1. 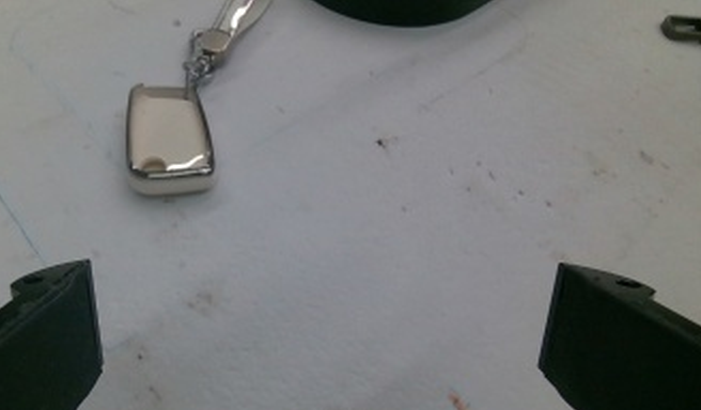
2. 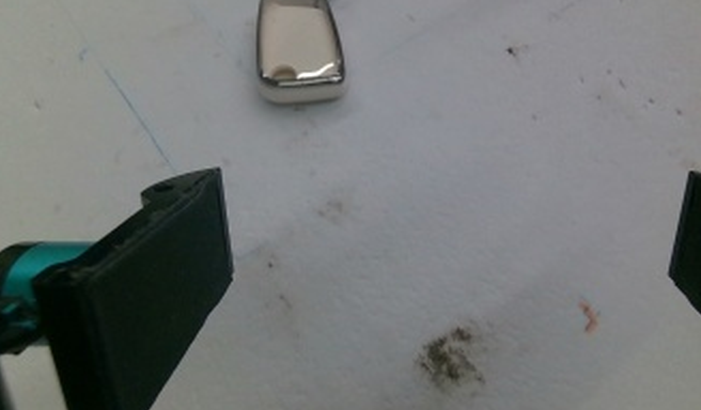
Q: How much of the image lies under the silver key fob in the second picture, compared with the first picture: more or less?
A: More.
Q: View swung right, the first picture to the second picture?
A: No.
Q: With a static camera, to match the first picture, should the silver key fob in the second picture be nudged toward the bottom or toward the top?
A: Toward the bottom.
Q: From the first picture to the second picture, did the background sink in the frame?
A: No.
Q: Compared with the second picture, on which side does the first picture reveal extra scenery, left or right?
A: Right.
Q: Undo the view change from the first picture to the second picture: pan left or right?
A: Right.
